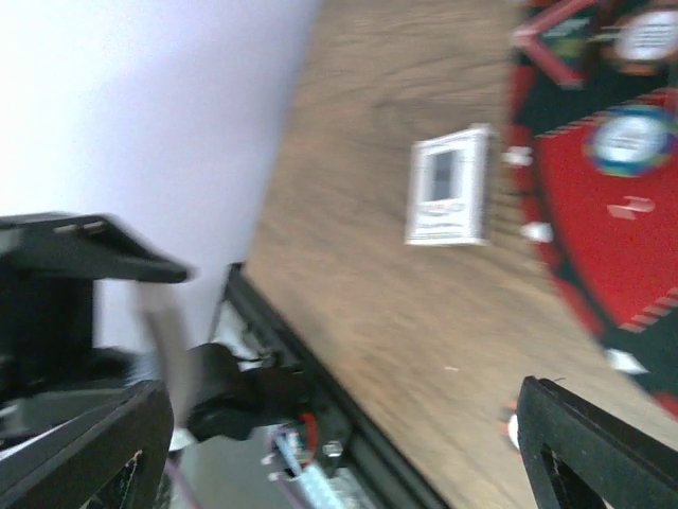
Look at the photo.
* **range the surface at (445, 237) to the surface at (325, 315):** 0.20 metres
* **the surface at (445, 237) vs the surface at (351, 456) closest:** The surface at (445, 237)
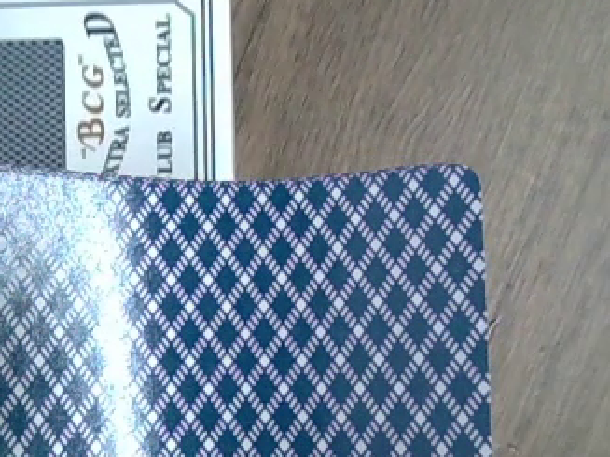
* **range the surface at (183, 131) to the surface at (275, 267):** 0.08 metres
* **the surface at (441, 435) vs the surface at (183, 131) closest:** The surface at (441, 435)
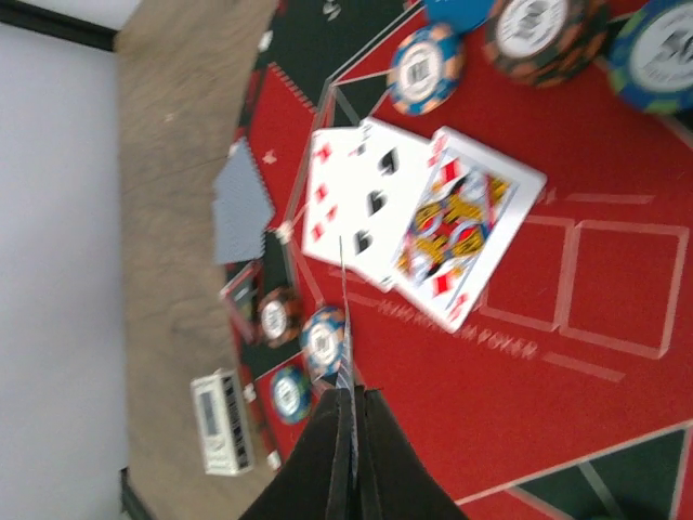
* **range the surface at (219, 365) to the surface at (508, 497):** 0.30 metres
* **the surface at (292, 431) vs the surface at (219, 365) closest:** The surface at (292, 431)
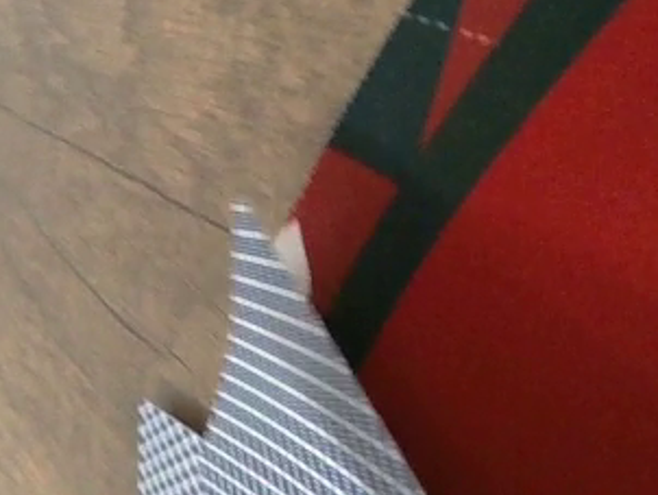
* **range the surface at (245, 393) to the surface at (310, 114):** 0.04 metres
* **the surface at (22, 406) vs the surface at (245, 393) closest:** The surface at (245, 393)
